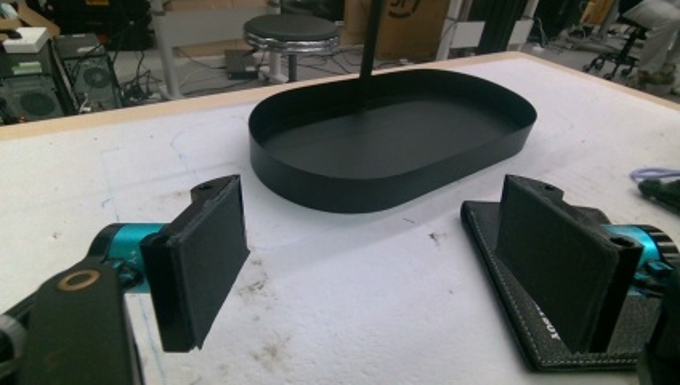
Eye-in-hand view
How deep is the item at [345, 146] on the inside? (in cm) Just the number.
2.8
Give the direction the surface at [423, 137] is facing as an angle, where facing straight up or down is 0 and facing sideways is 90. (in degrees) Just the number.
2
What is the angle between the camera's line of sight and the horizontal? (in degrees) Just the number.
37
